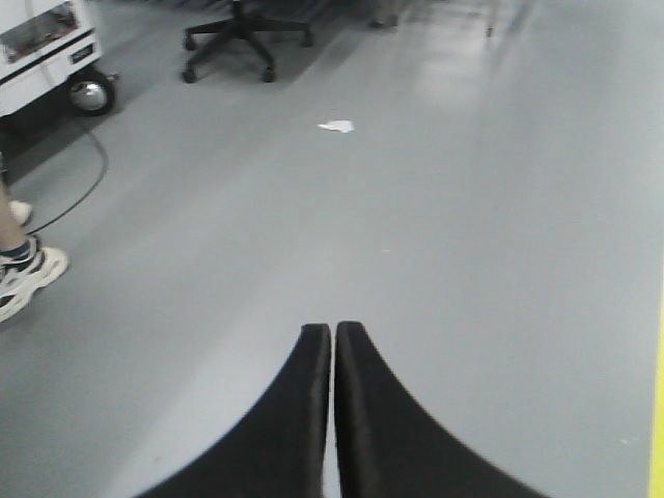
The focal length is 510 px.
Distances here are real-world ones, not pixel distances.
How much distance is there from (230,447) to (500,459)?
3.704ft

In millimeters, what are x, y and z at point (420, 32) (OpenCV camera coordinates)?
(436, -977, 2529)

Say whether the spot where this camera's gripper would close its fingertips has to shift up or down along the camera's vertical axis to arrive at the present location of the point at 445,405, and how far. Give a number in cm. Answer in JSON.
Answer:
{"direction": "down", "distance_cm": 35.4}

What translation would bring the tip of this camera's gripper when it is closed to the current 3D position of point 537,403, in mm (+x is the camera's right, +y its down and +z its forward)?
(452, 346, 1013)

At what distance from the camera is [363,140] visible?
1897 mm

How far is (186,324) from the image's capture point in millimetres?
1343

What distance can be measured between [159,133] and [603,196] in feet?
5.25

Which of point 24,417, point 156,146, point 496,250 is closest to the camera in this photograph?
point 24,417

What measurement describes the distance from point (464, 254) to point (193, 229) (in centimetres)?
82.3

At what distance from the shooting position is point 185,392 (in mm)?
1201

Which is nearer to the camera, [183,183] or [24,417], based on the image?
[24,417]

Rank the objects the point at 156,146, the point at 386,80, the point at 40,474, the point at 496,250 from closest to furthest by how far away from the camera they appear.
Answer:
the point at 40,474 < the point at 496,250 < the point at 156,146 < the point at 386,80

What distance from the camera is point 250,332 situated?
1311 millimetres

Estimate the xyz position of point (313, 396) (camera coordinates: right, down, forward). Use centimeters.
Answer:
(-0.3, 2.7, 8.4)

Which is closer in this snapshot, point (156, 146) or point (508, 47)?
point (156, 146)

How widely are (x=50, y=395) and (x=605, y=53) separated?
95.54 inches

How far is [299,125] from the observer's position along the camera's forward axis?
200.7cm

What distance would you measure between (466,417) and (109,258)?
1.09 metres

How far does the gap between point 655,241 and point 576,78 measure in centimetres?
93.9

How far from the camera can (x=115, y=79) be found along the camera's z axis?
2264 mm

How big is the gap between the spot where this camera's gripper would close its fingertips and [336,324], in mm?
1209

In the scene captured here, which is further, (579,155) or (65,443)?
(579,155)

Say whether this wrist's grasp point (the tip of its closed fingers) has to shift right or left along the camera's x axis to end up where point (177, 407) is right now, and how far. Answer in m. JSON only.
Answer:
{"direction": "left", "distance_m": 0.350}

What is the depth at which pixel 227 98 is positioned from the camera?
7.191ft

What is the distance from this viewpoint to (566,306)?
1.31 m

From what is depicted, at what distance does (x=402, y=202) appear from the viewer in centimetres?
163.3

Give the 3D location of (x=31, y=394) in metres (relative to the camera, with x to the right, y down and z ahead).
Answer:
(-0.713, 0.388, 1.231)
